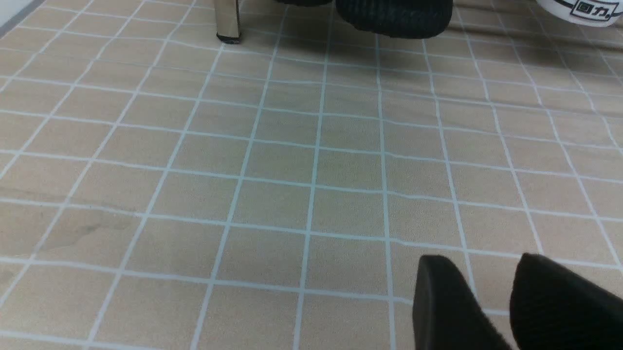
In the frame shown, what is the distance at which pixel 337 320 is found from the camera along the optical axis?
0.736 feet

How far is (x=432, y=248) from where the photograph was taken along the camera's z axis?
0.262 meters

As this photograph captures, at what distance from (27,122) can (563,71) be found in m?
0.462

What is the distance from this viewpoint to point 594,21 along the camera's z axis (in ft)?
1.111

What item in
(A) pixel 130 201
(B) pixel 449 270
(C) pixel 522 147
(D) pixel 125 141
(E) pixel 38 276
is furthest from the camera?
(C) pixel 522 147

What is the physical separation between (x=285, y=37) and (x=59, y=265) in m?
0.288

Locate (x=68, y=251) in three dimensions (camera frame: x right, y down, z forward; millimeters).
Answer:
(-132, 38, 238)

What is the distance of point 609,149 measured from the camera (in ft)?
1.137

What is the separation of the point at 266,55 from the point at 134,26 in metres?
0.129

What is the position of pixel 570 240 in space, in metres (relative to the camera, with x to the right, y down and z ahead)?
(0.161, 0.038, 0.278)

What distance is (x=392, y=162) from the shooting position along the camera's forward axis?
0.314m

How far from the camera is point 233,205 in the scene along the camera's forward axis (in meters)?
0.272

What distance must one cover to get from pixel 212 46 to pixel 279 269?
24.4 cm

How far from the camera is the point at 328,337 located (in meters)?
0.218

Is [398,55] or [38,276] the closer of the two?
[38,276]

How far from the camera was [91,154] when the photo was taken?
291mm

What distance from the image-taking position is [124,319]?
0.704ft

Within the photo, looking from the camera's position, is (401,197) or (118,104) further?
(118,104)

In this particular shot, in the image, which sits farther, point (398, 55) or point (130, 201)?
point (398, 55)

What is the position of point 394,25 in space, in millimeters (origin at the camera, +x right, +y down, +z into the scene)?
(63, -119, 339)

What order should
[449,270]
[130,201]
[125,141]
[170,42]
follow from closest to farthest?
[449,270]
[130,201]
[125,141]
[170,42]

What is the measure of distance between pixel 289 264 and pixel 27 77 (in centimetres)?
26.5

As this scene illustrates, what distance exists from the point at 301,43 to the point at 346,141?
14.4cm
